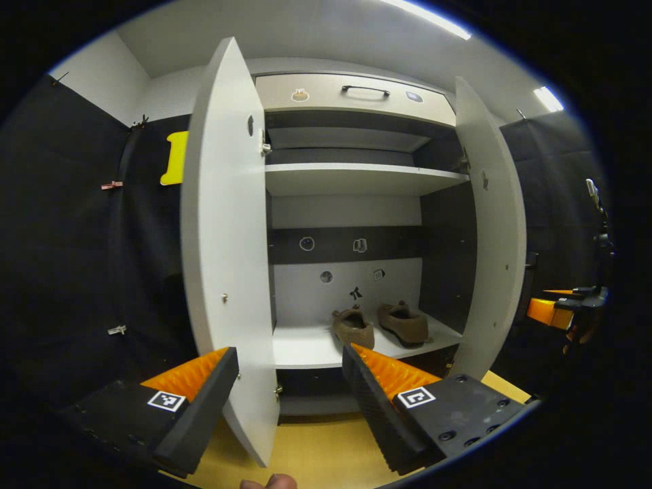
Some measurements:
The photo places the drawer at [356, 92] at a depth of 45 cm.
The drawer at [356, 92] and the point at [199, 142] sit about 54 cm from each other.
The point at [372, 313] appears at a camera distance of 69 cm.
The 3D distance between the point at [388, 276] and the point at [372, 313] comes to 15 cm.
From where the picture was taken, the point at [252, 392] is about 20 cm away.
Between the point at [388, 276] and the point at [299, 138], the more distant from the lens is the point at [388, 276].
